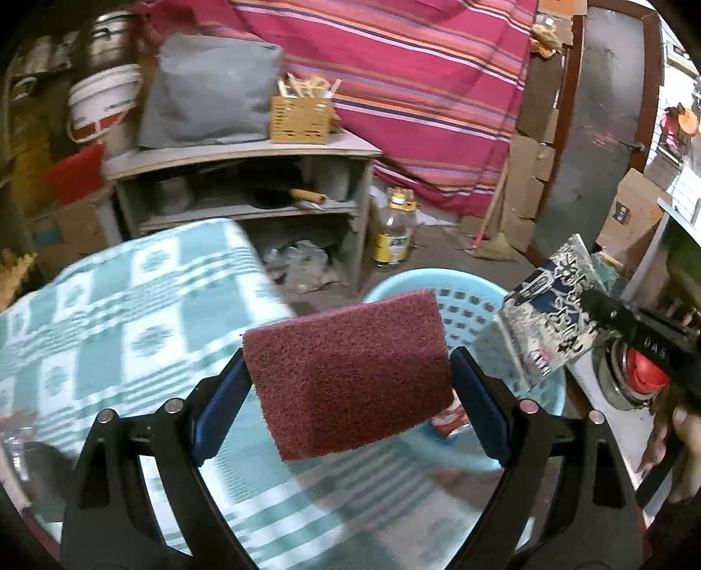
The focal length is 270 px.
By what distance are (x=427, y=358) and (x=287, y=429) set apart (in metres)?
0.064

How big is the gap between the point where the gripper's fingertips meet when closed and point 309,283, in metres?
0.895

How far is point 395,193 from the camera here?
1.039 metres

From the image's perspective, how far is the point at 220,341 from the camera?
0.797 ft

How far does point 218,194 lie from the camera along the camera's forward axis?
0.807 m

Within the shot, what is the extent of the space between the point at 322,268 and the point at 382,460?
860 mm

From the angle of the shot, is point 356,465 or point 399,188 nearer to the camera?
point 356,465

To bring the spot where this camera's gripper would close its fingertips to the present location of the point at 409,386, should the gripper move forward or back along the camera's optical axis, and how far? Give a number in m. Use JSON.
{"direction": "back", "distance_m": 0.028}

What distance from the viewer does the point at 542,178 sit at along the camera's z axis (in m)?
1.210

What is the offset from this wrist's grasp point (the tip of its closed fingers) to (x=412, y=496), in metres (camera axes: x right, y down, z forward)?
(0.046, 0.125, 0.018)

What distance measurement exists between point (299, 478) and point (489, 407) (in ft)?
0.515

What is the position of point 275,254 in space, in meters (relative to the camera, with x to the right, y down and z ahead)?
(-0.257, -0.086, 0.906)

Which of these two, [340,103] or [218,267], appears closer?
[218,267]

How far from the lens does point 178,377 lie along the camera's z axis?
0.204 m

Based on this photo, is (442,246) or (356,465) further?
(442,246)

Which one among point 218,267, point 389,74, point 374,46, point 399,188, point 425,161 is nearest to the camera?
point 218,267

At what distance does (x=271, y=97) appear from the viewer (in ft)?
1.954

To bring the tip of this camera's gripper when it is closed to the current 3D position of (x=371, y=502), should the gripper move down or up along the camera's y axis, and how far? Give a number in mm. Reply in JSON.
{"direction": "down", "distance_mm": 123}

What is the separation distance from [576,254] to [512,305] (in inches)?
3.12

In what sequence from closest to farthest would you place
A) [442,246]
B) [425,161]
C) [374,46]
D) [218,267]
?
[218,267] < [374,46] < [425,161] < [442,246]

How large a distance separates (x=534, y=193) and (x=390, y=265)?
1021 millimetres

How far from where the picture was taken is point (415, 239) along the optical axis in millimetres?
1440

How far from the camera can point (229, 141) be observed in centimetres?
62.5

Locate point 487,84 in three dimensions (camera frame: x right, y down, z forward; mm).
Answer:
(663, -938, 925)

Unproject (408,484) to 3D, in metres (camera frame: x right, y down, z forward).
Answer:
(0.044, 0.153, 0.156)

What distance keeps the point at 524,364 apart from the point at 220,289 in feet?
1.083

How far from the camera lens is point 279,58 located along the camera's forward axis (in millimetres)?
530
